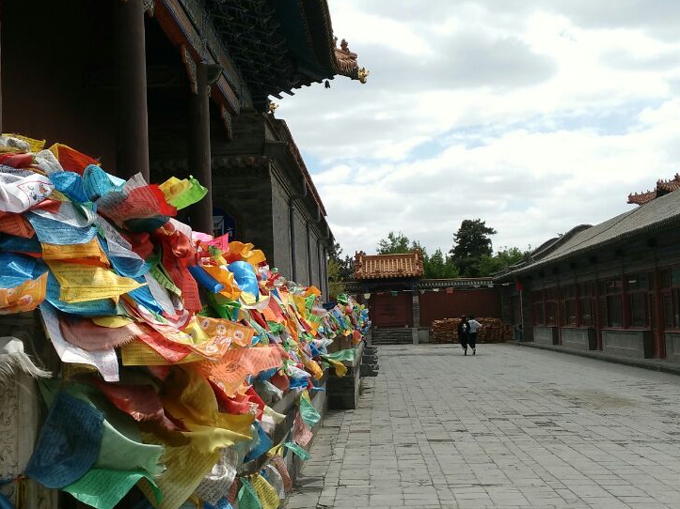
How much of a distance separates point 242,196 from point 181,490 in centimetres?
1158

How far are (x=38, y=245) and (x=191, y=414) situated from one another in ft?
2.36

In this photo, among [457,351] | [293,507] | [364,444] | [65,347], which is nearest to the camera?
[65,347]

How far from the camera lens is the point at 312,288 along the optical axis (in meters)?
10.2

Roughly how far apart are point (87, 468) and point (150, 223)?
3.00 feet

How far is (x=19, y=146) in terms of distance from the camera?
262 centimetres

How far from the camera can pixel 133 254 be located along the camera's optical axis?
8.85ft

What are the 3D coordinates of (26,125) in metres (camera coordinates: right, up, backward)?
(-3.60, 1.49, -9.54)

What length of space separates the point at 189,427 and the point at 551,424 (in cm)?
877

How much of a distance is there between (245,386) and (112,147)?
10320mm

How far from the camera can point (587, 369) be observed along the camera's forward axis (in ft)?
68.8

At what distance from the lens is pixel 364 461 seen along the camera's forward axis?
8.20 metres

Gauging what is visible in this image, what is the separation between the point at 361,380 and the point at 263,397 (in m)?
12.5

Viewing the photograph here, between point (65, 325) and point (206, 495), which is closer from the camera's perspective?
point (65, 325)

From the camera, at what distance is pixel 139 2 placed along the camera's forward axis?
25.6ft

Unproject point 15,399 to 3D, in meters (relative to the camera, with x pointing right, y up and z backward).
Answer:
(-0.85, -0.38, -2.18)

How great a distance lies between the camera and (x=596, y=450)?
8.59 m

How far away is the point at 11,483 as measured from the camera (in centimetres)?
217

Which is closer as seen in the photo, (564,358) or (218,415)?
(218,415)

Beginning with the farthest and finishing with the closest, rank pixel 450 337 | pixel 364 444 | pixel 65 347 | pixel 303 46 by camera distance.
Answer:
1. pixel 450 337
2. pixel 303 46
3. pixel 364 444
4. pixel 65 347

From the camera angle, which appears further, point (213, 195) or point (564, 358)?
point (564, 358)

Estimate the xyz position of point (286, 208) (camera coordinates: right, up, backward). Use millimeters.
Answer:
(-1017, 879, -15911)

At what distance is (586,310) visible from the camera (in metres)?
29.7
